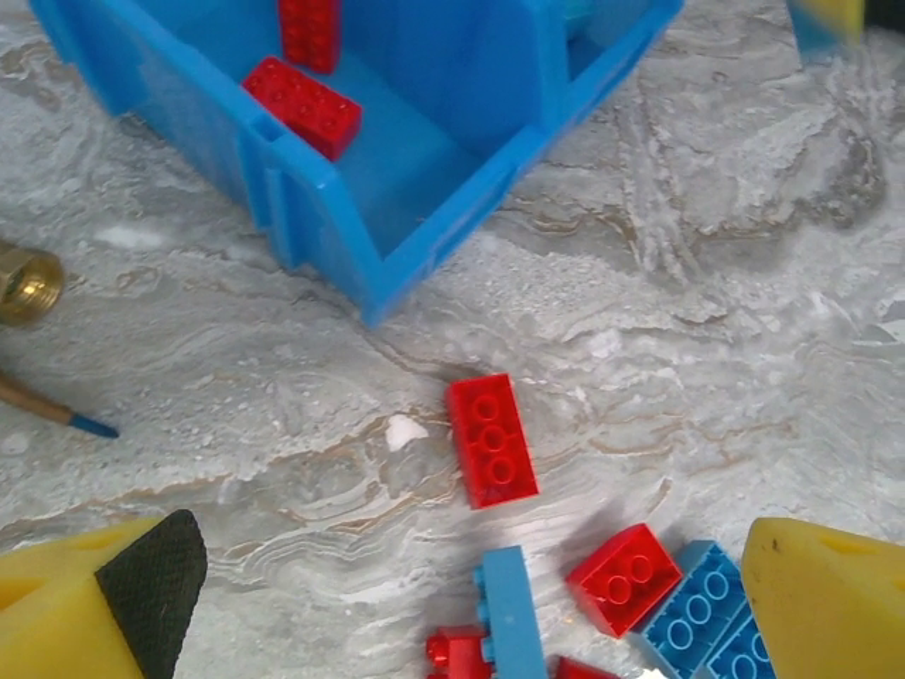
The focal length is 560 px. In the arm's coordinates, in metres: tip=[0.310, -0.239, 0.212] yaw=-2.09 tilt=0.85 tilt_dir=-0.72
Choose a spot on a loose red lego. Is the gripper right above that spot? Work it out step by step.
Loose red lego: pixel (494, 440)
Going straight down, the gripper lands at: (380, 557)
Offset right in the image ≈ 0.053 m
Offset up in the image ≈ 0.057 m
Image right, in the arm's axes = (cos(yaw), sin(yaw)) = (cos(-2.09), sin(-2.09)) = (-0.496, -0.868)
Image up, in the arm's axes = (-sin(yaw), cos(yaw)) = (0.868, -0.496)
Move = offset right · image right + offset up · image up = 0.053 · (-0.496, -0.868) + 0.057 · (0.868, -0.496) = (0.023, -0.074) m
Target = tip + move = (0.310, -0.239) + (0.023, -0.074) = (0.333, -0.313) m
Distance to move = √(0.023² + (-0.074)²) = 0.077 m
Lined up (within 0.02 m)? 0.077 ≥ 0.02, so no
